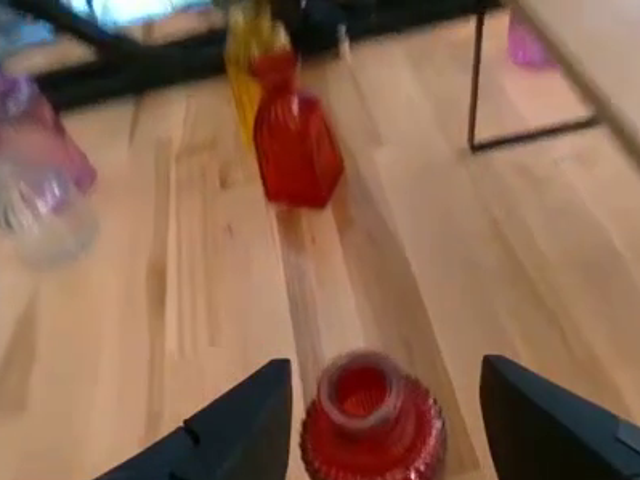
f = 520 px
[request] Do the fingers need to come up or go down in the wrist cam's view to aim at the red ribbed vase at pixel x=368, y=437?
[reply] Down.
[request] Suppose you drive the end effector forward by 90 millimetres. Would you still come up short of the red ribbed vase at pixel x=368, y=437?
[reply] No.
